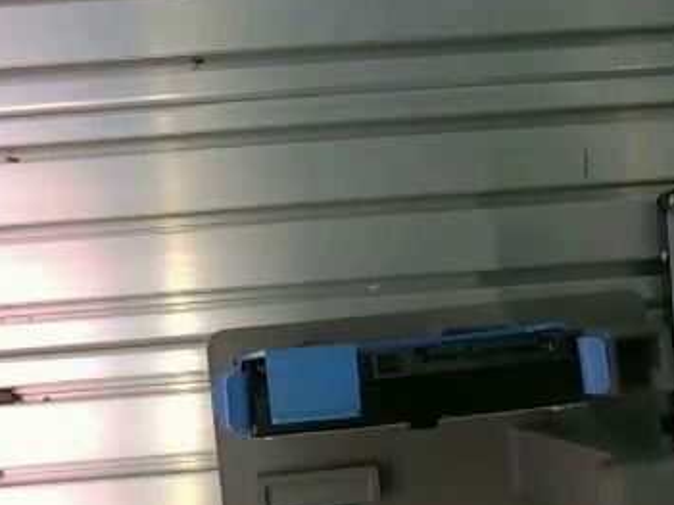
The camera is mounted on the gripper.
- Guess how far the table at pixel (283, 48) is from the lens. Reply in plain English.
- Somewhere near 0.396m.
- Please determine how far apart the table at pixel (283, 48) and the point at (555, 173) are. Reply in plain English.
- Roughly 0.152m in a straight line.
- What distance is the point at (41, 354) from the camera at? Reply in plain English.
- I'd say 0.369m.
